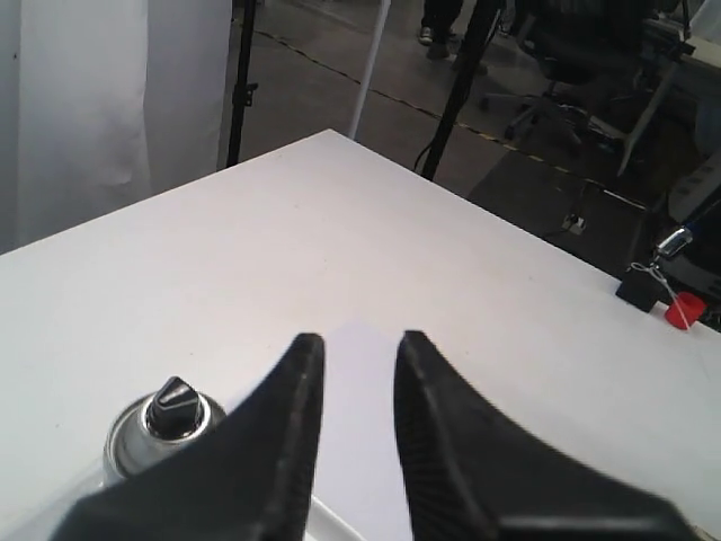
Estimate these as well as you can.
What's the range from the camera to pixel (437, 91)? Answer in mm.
Approximately 3808 mm.
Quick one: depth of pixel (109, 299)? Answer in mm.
About 509 mm.
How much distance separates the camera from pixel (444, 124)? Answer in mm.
The camera is 1454 mm from pixel (444, 124).
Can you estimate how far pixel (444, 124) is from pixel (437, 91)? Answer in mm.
It comes to 2487 mm.
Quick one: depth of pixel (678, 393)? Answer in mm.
Roughly 601 mm from the viewpoint.
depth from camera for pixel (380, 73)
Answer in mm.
Somewhere near 3819 mm.
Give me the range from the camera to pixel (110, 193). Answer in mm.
Roughly 762 mm.
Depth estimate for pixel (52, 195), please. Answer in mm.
Close to 719 mm.
